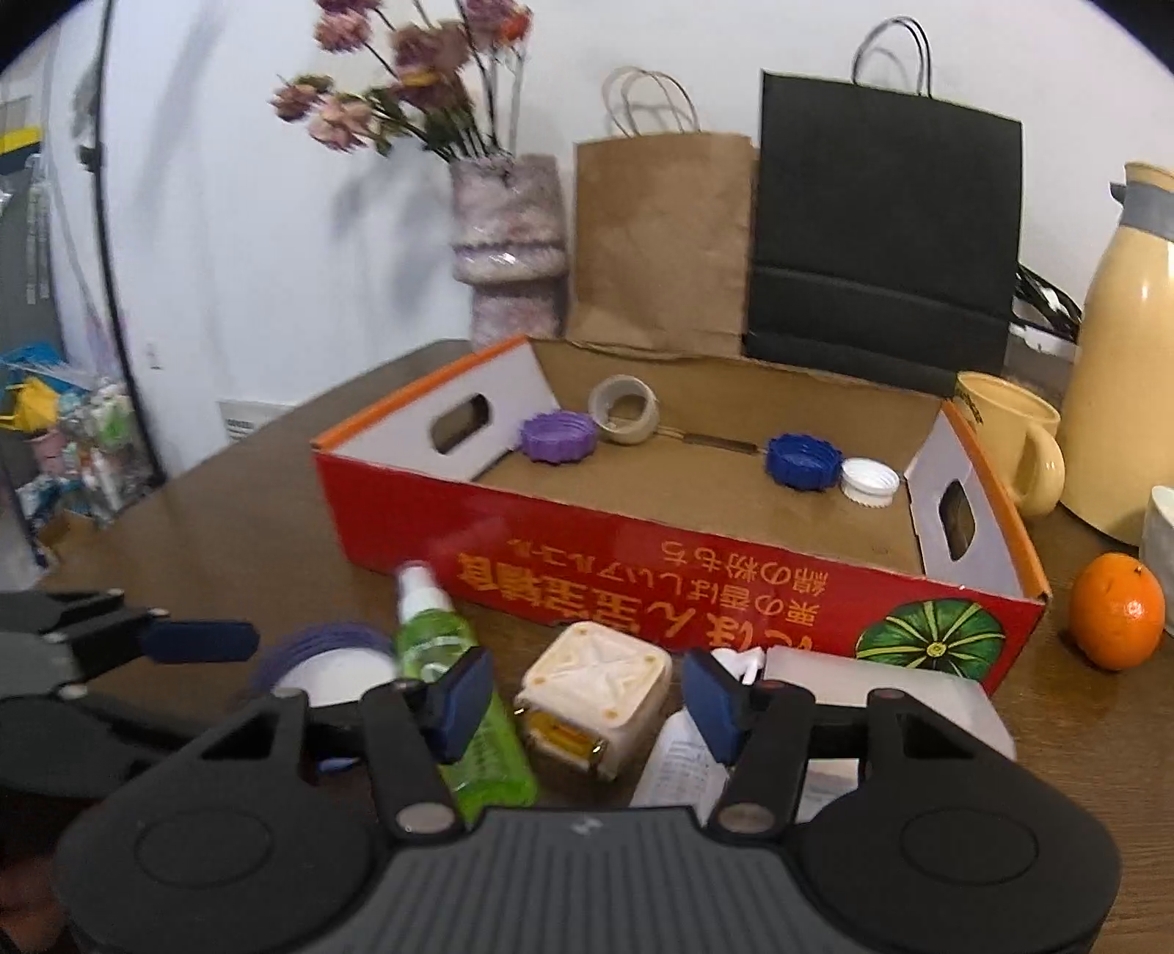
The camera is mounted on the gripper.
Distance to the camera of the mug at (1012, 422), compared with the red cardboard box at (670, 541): farther.
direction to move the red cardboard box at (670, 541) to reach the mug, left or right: right
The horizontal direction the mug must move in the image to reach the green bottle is left.
